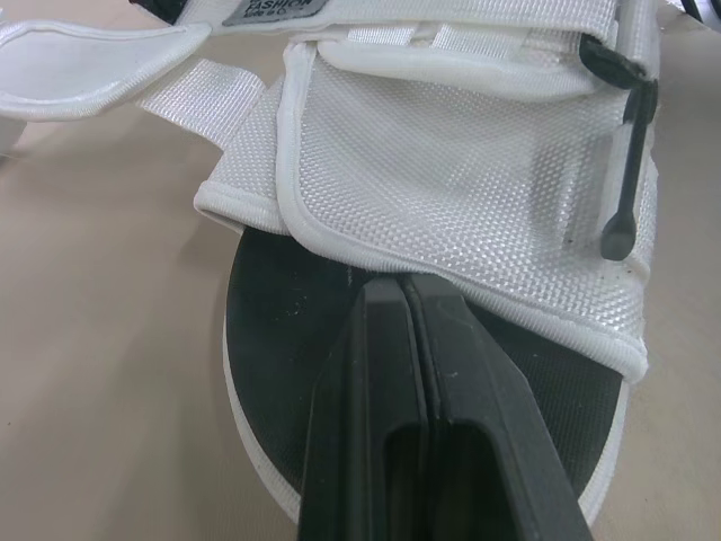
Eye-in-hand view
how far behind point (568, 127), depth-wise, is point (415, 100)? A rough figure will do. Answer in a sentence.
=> The depth gap between point (568, 127) and the farther point (415, 100) is 22 millimetres.
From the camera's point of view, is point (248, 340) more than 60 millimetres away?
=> yes
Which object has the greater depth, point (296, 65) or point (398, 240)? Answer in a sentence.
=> Looking at point (296, 65) and point (398, 240), the one further back is point (296, 65).
